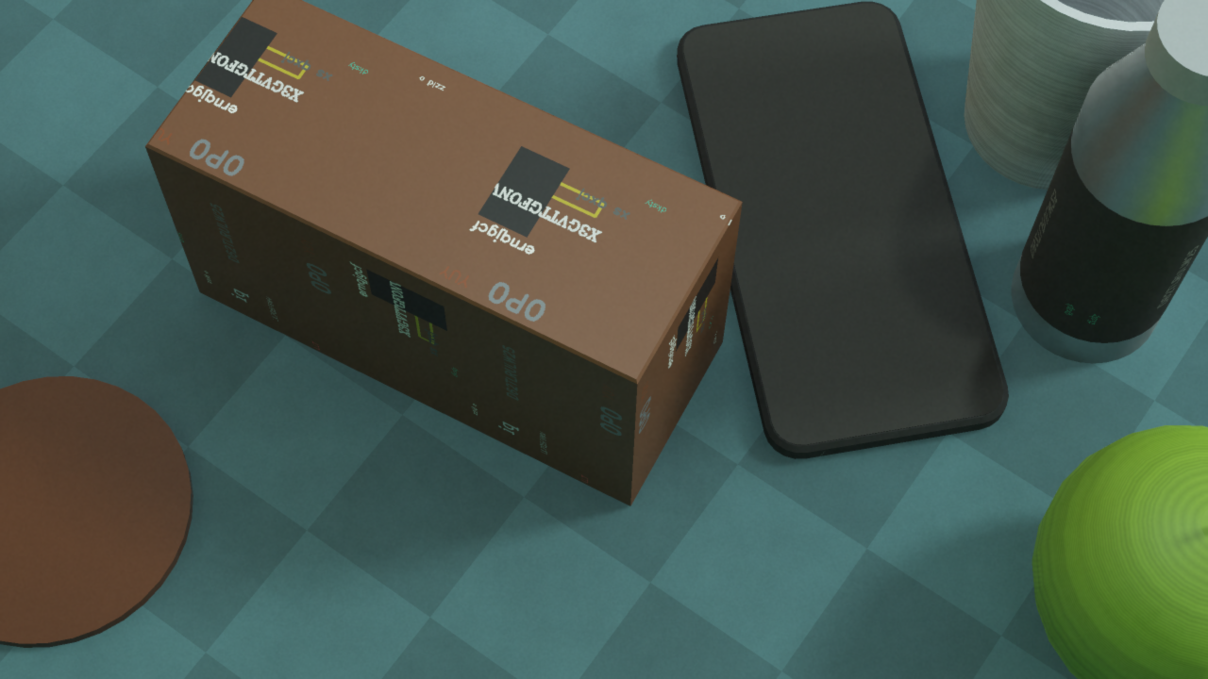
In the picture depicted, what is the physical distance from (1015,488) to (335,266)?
219 millimetres

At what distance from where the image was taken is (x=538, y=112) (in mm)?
575

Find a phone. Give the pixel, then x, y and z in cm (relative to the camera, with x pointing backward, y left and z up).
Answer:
(840, 232), at (-65.4, -7.6, 3.5)

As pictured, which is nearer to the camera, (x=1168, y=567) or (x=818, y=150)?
(x=1168, y=567)

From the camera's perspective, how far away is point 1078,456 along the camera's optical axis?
63.0 centimetres

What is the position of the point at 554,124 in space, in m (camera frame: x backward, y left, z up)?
(-0.574, 0.014, 0.061)

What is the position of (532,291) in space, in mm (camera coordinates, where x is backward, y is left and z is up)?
(-550, 19, 13)

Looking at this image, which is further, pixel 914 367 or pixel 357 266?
pixel 914 367

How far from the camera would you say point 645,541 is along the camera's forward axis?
616 mm

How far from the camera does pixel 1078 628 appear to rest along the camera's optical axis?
1.813 feet

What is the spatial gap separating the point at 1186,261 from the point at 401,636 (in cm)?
25.6

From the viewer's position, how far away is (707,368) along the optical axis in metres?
0.64

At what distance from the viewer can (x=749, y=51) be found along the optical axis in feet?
2.25

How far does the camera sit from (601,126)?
0.68 metres

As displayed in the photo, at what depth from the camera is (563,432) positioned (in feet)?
1.96

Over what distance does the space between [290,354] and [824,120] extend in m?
0.19

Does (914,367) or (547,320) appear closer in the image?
(547,320)

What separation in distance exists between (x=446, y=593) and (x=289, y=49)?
167 millimetres
